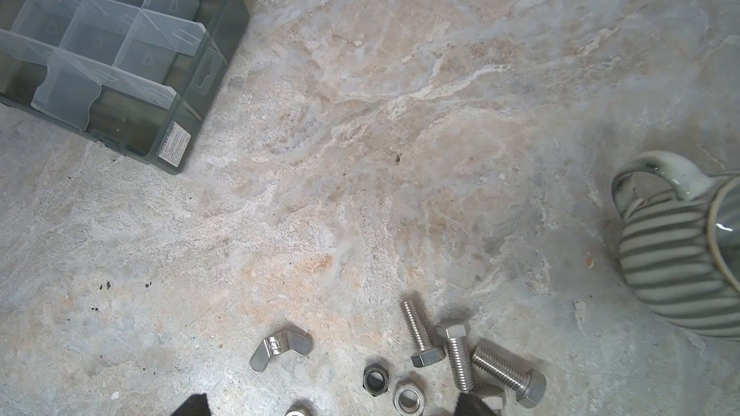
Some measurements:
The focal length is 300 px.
If a tape measure were stretched from the nuts seen at x=408, y=399 to the striped mug seen at x=681, y=265, which way would it unroll in the image, right or left?
right

With y growing downward, would a filter keeping objects whose y is smaller than the y of the screws seen at x=456, y=353 keep the striped mug seen at x=681, y=265?
yes

If a tracker's offset is estimated x minus true x (rightward positive), and it put the estimate on the striped mug seen at x=681, y=265 when the truth was the nuts seen at x=408, y=399, is the offset negative or positive?
positive

